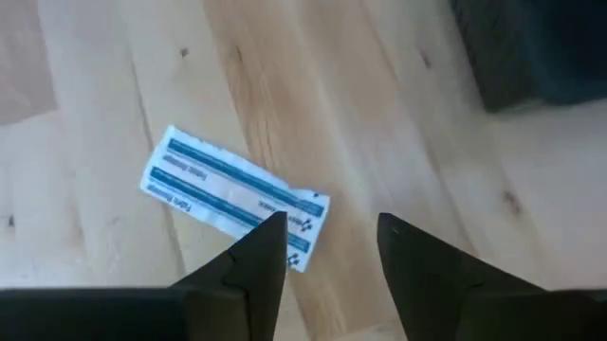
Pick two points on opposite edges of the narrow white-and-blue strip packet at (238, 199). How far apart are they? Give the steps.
True size ~ 8.8 cm
Opposite edges: (150, 160), (318, 235)
Size in pixels = sqrt((318 - 150)**2 + (235 - 160)**2) = 184 px
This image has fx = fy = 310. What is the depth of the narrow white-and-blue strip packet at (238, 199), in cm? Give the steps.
Depth = focal length * true size / size in pixels = 310 * 8.8 / 184 = 14.8 cm
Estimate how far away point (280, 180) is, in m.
0.141
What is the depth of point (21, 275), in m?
0.144
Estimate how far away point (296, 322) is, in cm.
13.0
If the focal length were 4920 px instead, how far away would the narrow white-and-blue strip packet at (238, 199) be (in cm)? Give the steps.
Depth = focal length * true size / size in pixels = 4920 * 8.8 / 184 = 235.3 cm
